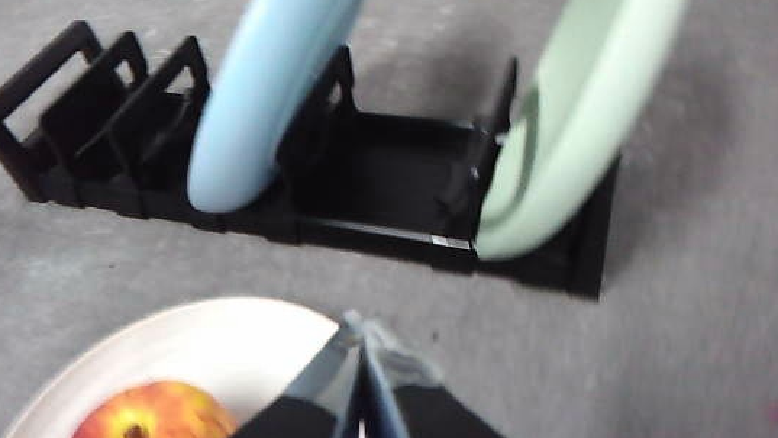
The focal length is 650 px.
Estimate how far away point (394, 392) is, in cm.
9.7
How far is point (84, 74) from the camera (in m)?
0.445
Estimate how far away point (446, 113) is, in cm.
47.4
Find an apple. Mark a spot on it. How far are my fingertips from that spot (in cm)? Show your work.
Where the fingertips would meet: at (363, 336), depth ≈ 13.4 cm
Apple: at (149, 425), depth ≈ 26.6 cm
Ahead = object depth − fingertip depth = 26.6 − 13.4 = 13.2 cm
Right of the fingertips ≈ -8.6 cm
Down from the fingertips ≈ 6.1 cm
Total distance = √(ahead² + right² + down²) = √(13.2² + (-8.6)² + 6.1²) = 16.9 cm
